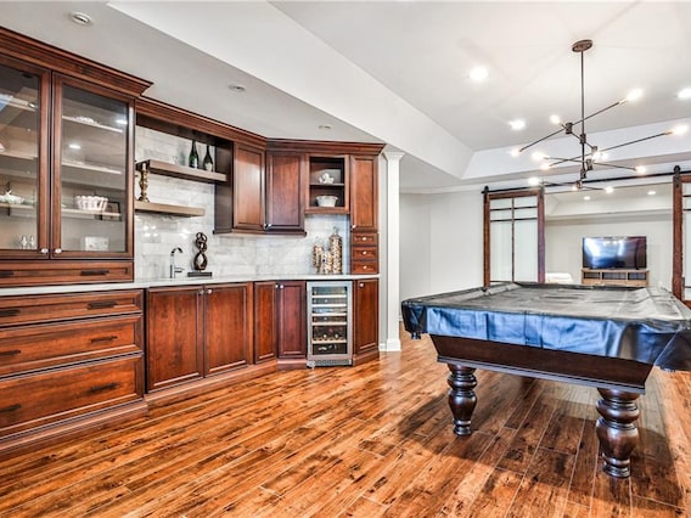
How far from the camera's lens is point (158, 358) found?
303cm

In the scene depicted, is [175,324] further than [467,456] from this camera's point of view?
Yes

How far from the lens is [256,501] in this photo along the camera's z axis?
70.7 inches

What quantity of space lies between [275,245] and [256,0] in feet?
8.45

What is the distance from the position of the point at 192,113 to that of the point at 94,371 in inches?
90.0

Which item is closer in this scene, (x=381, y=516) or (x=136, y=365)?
(x=381, y=516)

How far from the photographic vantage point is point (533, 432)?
2.48m

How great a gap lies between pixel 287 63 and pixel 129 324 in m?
2.23

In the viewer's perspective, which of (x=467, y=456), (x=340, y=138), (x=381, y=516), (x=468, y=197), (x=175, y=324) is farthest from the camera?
(x=468, y=197)

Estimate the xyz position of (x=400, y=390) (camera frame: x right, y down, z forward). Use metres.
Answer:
(0.48, 1.13, 3.31)

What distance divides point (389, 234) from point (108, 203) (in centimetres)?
298

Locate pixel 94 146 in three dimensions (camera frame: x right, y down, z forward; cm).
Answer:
(-178, -80, 278)

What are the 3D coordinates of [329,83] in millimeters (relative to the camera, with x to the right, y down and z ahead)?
(-139, -1502, 3303)

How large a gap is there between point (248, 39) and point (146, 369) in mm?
2488

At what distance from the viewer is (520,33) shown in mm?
2885

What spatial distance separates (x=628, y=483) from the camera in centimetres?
189

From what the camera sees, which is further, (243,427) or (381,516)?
(243,427)

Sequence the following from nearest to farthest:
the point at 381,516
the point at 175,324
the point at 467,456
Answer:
the point at 381,516
the point at 467,456
the point at 175,324

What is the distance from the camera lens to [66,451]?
2.29 m

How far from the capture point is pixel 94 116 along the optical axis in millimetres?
2781

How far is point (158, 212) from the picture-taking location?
11.4 ft

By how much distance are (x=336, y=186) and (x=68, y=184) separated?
8.41 feet

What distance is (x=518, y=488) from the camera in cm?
187
